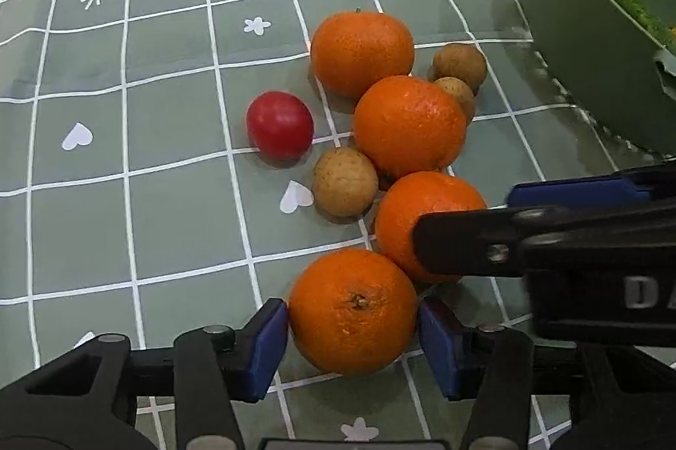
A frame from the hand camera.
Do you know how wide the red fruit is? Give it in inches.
1.1 inches
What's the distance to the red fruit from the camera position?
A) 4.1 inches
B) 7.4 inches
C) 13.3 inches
B)
